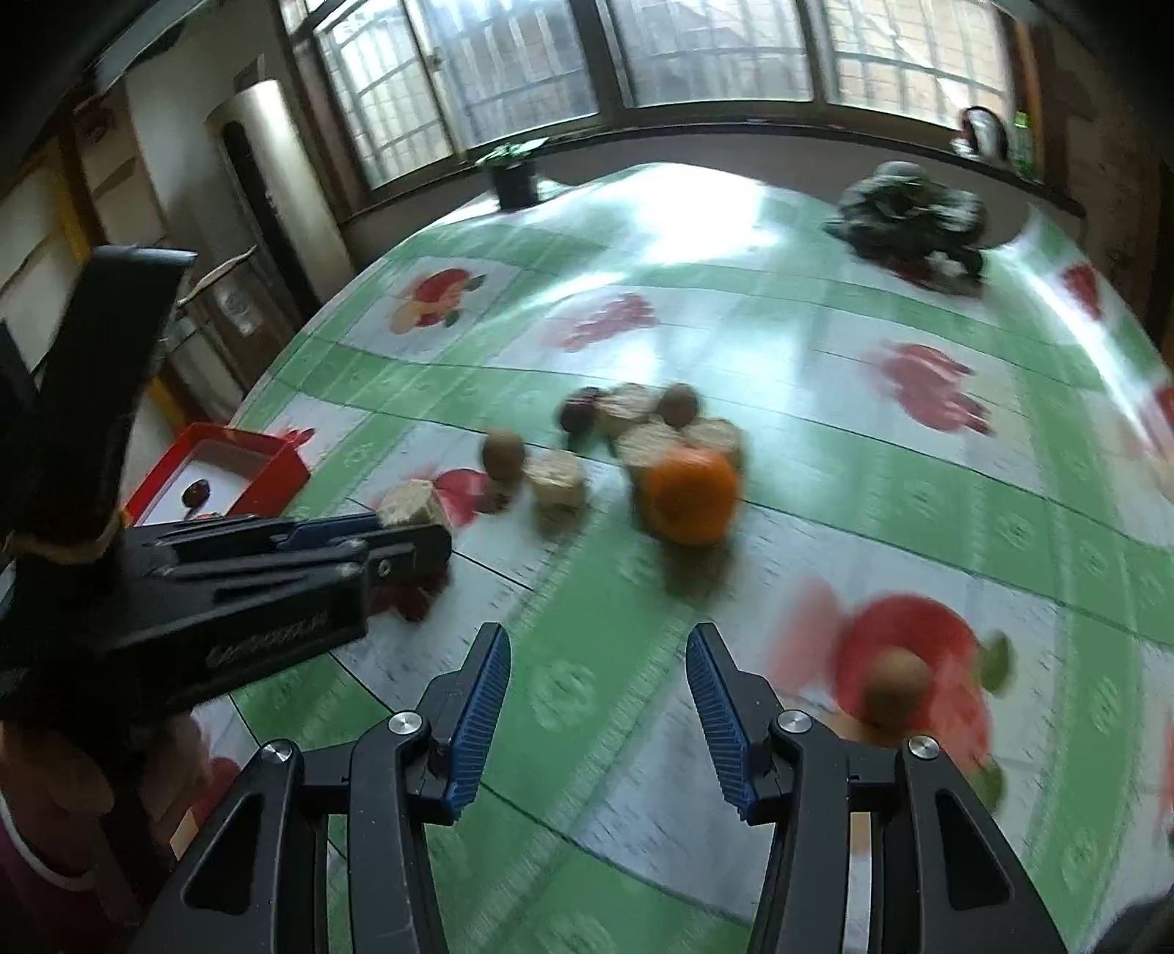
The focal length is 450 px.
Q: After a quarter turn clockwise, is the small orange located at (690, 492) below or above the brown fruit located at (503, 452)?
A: Below.
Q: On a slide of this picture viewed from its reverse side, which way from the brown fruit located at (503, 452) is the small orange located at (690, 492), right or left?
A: Left.
